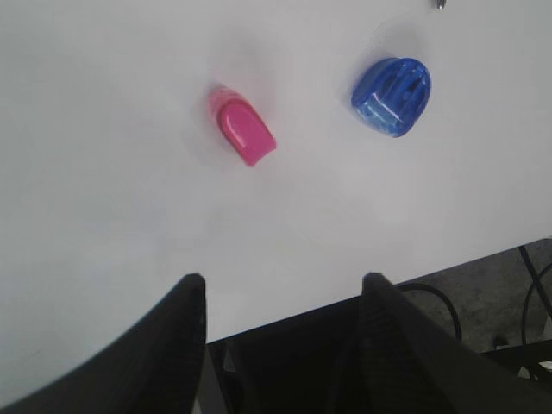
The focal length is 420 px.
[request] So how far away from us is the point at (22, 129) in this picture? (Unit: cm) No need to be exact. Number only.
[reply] 20
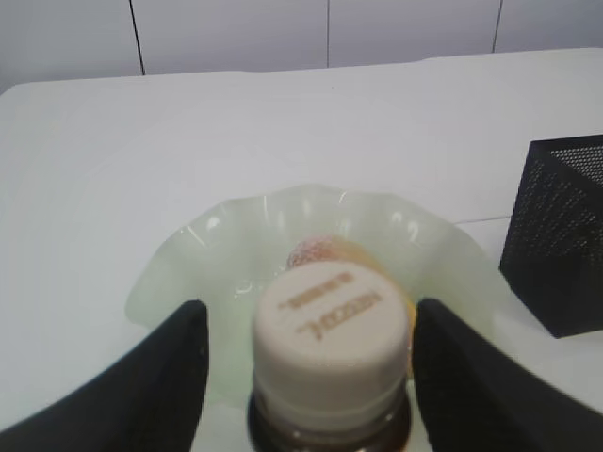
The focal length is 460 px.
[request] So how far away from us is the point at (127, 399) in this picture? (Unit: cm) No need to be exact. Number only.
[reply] 7
